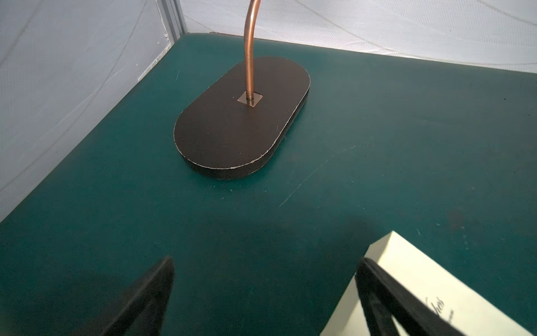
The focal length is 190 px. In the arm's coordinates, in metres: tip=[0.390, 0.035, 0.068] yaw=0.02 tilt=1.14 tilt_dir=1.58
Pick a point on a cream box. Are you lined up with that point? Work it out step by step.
Cream box: at (421, 276)
Spot straight below the gripper: (264, 286)
Gap right in the image ≈ 0.097 m
Gap up in the image ≈ 0.000 m
Image right, in the arm's axes = (cos(yaw), sin(yaw)) = (cos(0.02), sin(0.02)) = (1.000, 0.020)
Image up, in the arm's axes = (-sin(yaw), cos(yaw)) = (-0.020, 1.000)
Move = gap right × image right + gap up × image up = 0.097 × (1.000, 0.020) + 0.000 × (-0.020, 1.000) = (0.097, 0.002) m
Goal = tip + move = (0.390, 0.035) + (0.097, 0.002) = (0.487, 0.037) m
Length of the move = √(0.097² + 0.002²) = 0.097 m
Lined up (within 0.02 m)? 0.097 ≥ 0.02, so no
